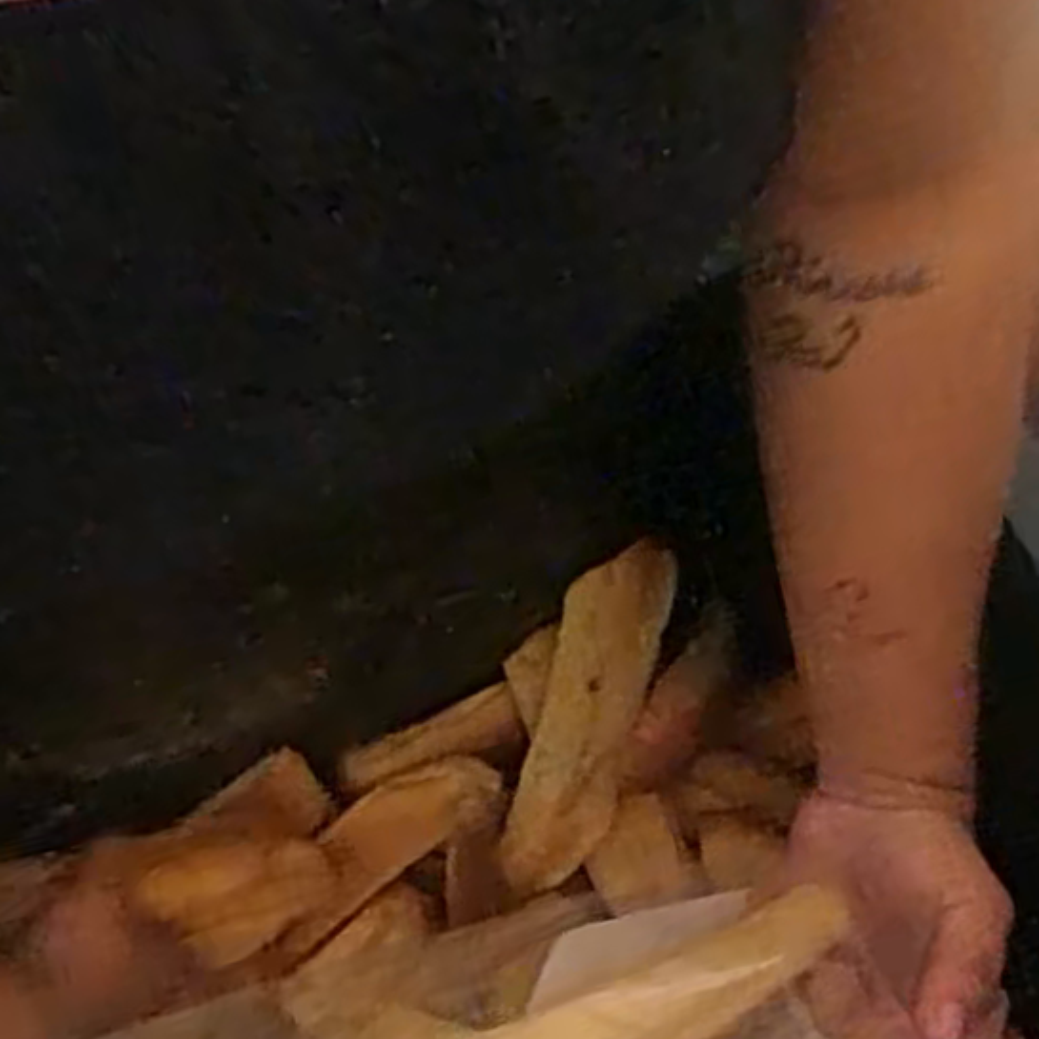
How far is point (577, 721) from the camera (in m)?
0.567
